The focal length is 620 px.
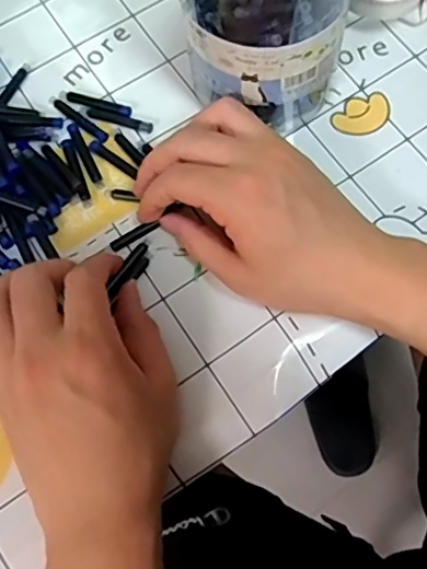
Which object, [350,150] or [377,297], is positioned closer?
[377,297]

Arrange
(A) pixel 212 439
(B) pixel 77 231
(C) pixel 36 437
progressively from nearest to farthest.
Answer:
(C) pixel 36 437, (A) pixel 212 439, (B) pixel 77 231

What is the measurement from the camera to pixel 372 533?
1.015 meters

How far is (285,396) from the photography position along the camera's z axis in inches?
14.56

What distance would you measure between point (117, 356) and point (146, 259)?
0.084 m

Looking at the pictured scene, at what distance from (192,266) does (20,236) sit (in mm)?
110

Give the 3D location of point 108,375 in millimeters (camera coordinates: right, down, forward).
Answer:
(-50, 43, 310)

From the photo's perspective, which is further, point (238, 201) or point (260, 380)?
point (260, 380)

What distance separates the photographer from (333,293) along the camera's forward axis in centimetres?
33.0

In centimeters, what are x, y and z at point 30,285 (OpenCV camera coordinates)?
(-9.5, -0.1, 33.5)

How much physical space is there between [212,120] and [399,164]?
13.1cm

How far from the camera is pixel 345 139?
0.407m

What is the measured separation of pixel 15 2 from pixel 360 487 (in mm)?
887

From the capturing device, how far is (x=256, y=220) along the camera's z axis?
0.322 m

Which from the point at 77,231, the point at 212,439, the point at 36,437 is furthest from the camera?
the point at 77,231

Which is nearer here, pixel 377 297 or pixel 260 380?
pixel 377 297

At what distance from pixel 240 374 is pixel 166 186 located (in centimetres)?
11.8

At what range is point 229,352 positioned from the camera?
370mm

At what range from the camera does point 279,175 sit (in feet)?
1.057

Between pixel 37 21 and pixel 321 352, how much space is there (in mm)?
314

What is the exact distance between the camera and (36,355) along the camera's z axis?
312mm

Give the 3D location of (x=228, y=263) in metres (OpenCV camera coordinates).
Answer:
(0.009, -0.013, 0.351)

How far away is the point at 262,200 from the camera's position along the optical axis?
0.319m
